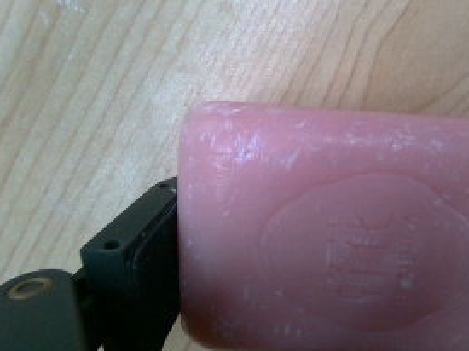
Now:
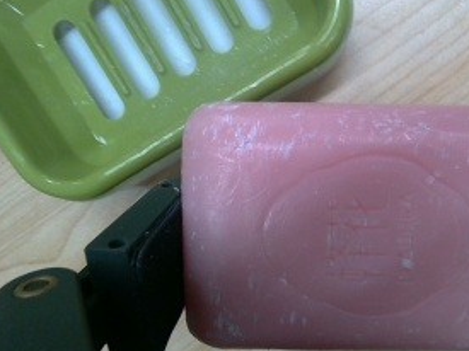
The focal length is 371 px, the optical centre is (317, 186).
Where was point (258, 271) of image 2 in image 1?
moved
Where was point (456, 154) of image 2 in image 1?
moved
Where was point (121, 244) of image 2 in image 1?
on the gripper
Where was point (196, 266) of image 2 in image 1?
moved
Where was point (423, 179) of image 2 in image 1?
moved
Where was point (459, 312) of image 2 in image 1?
moved
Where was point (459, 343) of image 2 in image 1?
moved
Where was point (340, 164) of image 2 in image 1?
moved
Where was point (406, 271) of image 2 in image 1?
moved
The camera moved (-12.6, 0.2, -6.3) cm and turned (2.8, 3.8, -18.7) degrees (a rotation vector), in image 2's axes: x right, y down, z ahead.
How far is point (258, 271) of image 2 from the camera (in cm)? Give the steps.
Match in image 1: it moved, so can't triangulate
Estimated depth ~ 7.2 cm
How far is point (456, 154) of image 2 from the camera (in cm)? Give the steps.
Match in image 1: it moved, so can't triangulate
Estimated depth ~ 6.8 cm
